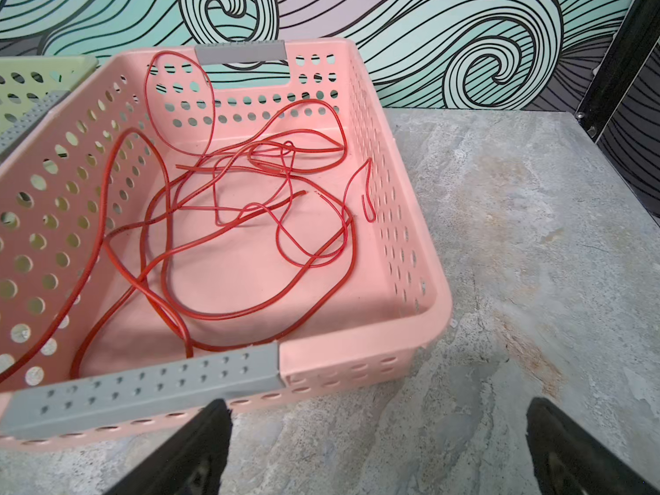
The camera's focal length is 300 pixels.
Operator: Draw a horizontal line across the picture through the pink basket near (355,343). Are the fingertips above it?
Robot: No.
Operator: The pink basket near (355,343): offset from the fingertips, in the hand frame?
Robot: 0.8 cm left, 0.8 cm up and 2.3 cm forward in the hand's frame.
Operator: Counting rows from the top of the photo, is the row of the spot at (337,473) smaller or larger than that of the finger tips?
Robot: The row number is larger for the spot at (337,473).
